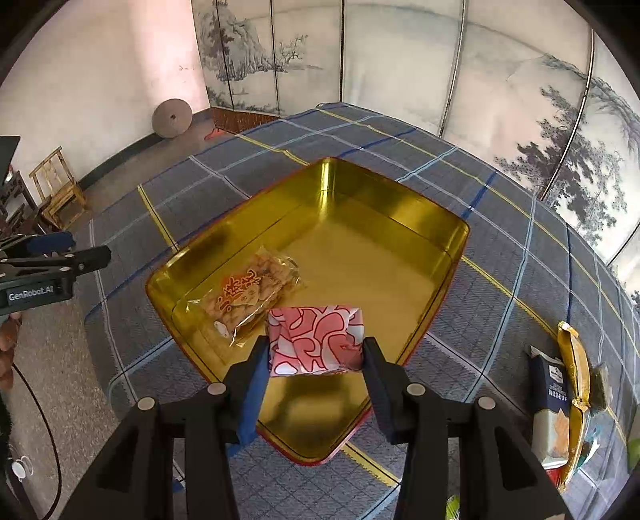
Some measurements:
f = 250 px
Which is nearest the camera out of the pink-and-white patterned snack packet at x=316, y=340 and the surface at x=296, y=97?
[1] the surface at x=296, y=97 [2] the pink-and-white patterned snack packet at x=316, y=340
Answer: 2
For this image, determine the depth of the surface at x=353, y=187.
[1] 137 millimetres [2] 508 millimetres [3] 264 millimetres
Answer: 3
How far from the camera would you say the surface at x=168, y=379 is?
[1] 313 millimetres [2] 159 millimetres
Answer: 2
the surface at x=123, y=227 or the surface at x=399, y=341 nearer to camera
[1] the surface at x=399, y=341 [2] the surface at x=123, y=227
Answer: 1
What's the depth of the surface at x=172, y=183 in this frame?
[1] 147 millimetres [2] 321 millimetres
Answer: 2
What is the depth value of the surface at x=433, y=330?
[1] 188 millimetres [2] 112 millimetres
Answer: 1
Give an estimate of the distance between the surface at x=123, y=227 and the pink-and-white patterned snack packet at x=316, y=340.
[1] 3066 millimetres [2] 1456 millimetres [3] 329 millimetres [4] 692 millimetres
Answer: 3
